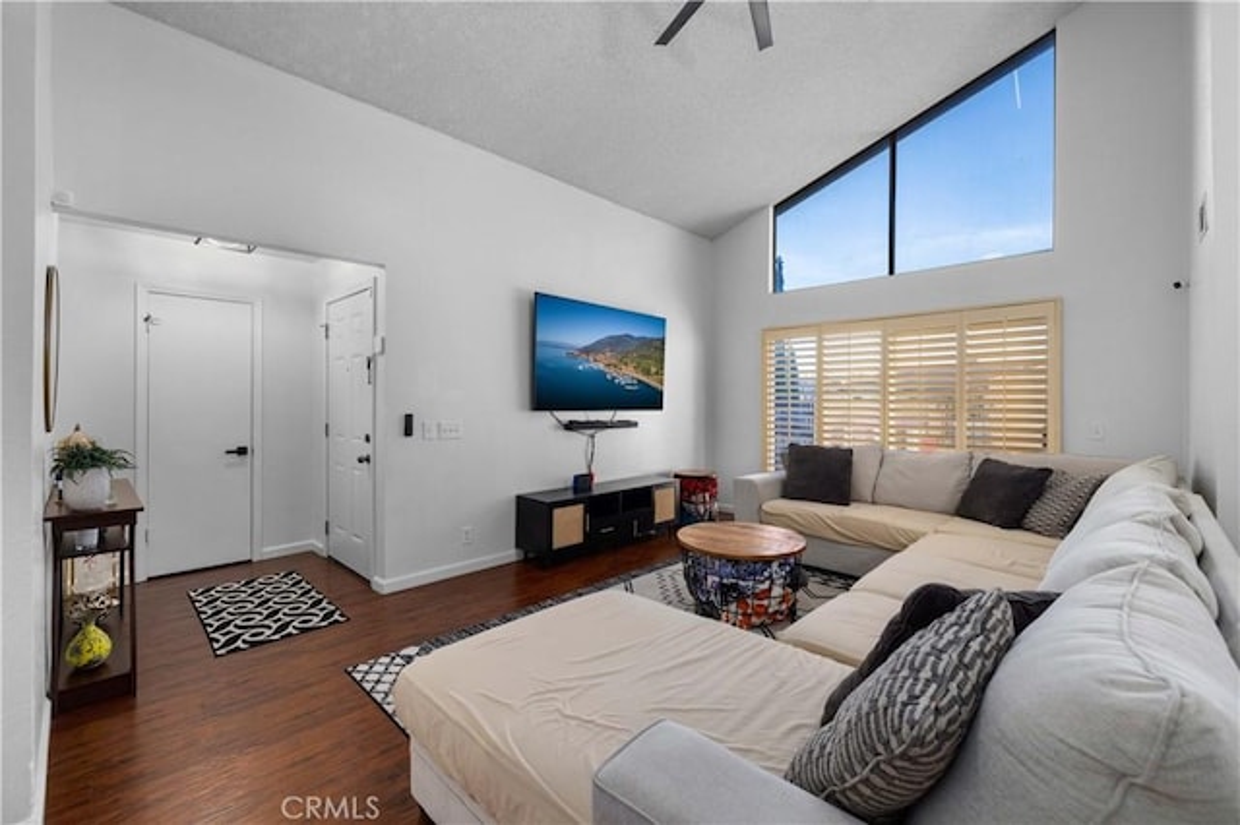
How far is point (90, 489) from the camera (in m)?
2.170
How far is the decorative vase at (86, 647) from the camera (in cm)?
224.2
